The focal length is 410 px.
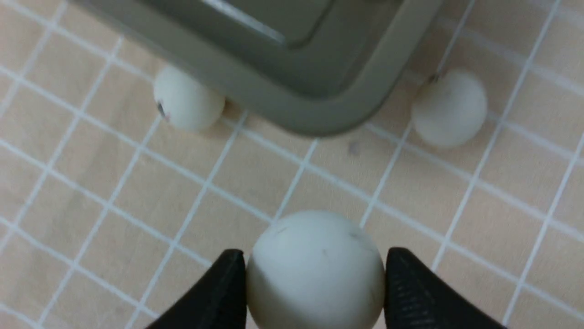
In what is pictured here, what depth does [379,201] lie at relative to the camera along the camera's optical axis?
25.3cm

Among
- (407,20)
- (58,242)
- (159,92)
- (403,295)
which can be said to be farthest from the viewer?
(58,242)

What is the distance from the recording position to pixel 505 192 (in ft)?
0.825

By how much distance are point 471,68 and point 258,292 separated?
0.712ft

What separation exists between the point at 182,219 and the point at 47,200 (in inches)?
3.41

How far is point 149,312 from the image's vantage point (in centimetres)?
24.7

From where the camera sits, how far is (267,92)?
6.61 inches

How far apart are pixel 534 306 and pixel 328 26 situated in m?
0.210

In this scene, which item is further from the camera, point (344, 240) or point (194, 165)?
point (194, 165)

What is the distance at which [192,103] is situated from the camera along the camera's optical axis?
9.03 inches

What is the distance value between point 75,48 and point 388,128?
0.688 ft

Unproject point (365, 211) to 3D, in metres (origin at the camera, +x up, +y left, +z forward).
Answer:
(-0.024, -0.039, 0.252)

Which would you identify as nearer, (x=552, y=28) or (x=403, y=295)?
(x=403, y=295)

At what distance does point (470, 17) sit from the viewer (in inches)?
10.52

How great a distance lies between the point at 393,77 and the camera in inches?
6.56

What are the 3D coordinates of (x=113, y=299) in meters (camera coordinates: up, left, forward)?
(-0.076, 0.112, 0.249)

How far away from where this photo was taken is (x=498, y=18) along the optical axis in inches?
10.49

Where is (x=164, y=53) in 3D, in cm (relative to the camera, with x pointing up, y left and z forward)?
(4.9, 5.7, 17.3)

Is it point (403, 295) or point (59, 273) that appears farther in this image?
point (59, 273)

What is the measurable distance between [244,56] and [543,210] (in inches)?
8.12

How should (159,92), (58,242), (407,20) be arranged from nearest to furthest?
(407,20), (159,92), (58,242)

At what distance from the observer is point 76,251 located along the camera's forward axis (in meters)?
0.254

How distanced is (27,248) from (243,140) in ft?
0.486
